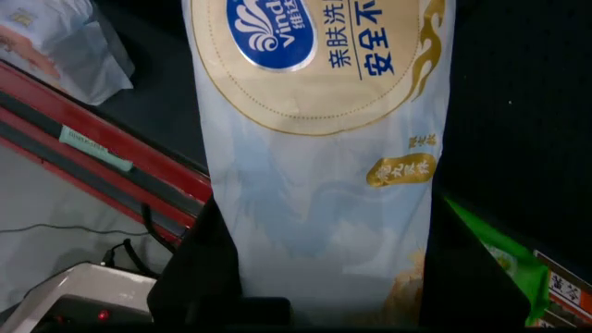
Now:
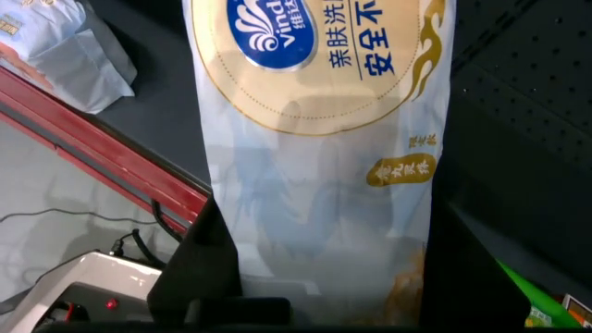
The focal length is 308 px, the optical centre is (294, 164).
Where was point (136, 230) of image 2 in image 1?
[127, 240]
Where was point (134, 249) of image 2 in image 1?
[126, 259]
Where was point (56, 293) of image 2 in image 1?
[46, 307]
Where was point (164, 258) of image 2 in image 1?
[156, 269]
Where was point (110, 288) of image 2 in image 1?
[102, 298]
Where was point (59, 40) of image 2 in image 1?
[69, 31]
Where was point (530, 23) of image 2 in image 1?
[485, 13]
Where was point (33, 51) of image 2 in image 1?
[46, 40]
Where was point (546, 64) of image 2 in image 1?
[502, 49]
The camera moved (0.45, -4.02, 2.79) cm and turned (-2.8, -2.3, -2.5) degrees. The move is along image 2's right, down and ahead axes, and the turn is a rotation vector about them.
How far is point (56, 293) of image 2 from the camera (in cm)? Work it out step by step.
In image 1: (46, 307)
Lens distortion: small
Corrected for the turn = (46, 307) rotated by (2.8, 2.3, 2.5) degrees = (65, 275)
Shift in y = 275 - 293 = -18 px
Pixels from centre = 275 - 164 = 111 px
Depth = (focal length * move down - pixels from centre * move ahead) / shift = (308 * (-4.02) - 111 * 2.79) / (-18) = (-1238.16 - 309.69) / (-18) = -1547.85 / (-18) = 86.0 cm
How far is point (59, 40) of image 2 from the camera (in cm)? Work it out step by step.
In image 1: (69, 31)
Lens distortion: small
Corrected for the turn = (69, 31) rotated by (2.8, 2.3, 2.5) degrees = (89, 7)
Shift in y = 7 - 40 = -33 px
Pixels from centre = 7 - 164 = -157 px
Depth = (focal length * move down - pixels from centre * move ahead) / shift = (308 * (-4.02) - (-157) * 2.79) / (-33) = (-1238.16 - (-438.03)) / (-33) = -800.13 / (-33) = 24.2 cm
